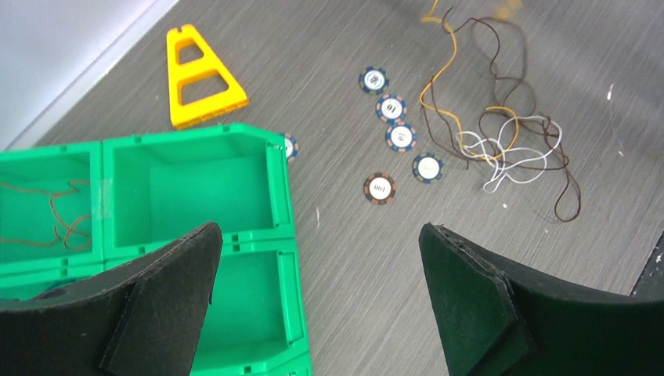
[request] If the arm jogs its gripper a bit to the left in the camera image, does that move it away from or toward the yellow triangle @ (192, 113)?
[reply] toward
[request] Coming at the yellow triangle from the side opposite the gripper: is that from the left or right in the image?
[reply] left
